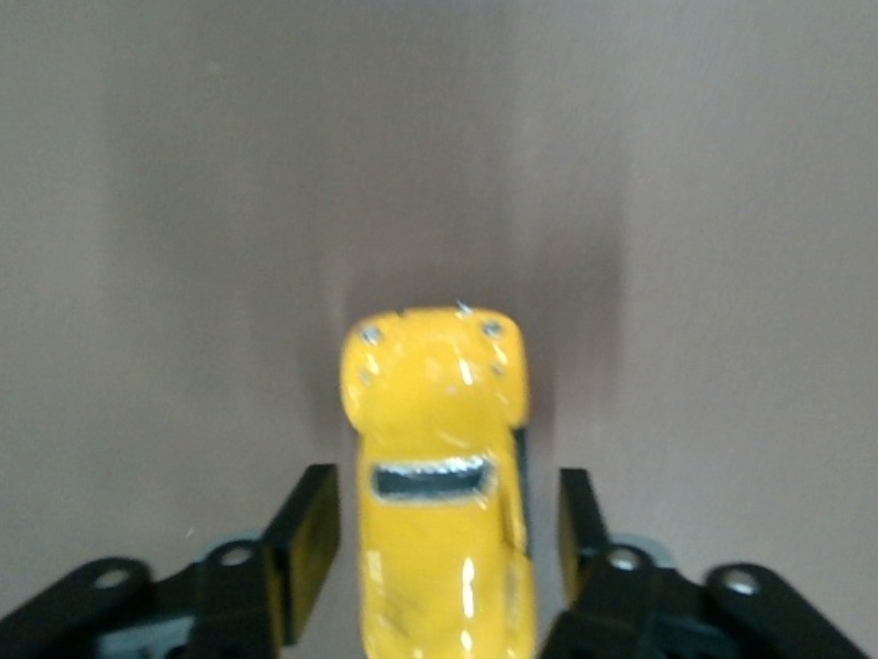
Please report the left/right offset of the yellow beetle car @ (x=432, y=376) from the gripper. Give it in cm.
Left by 0.3 cm.
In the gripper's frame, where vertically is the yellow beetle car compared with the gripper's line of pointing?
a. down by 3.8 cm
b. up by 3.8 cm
b
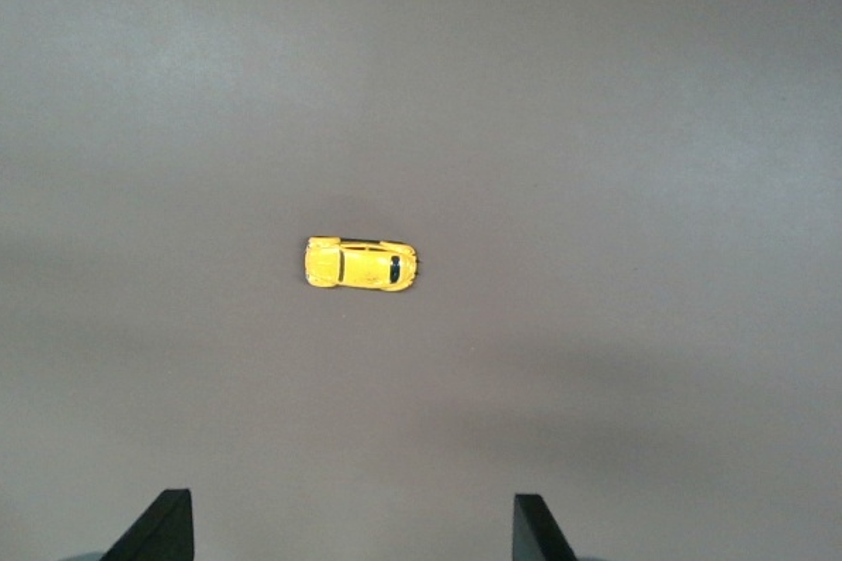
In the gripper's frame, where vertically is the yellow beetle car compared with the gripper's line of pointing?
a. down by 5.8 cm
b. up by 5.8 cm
b
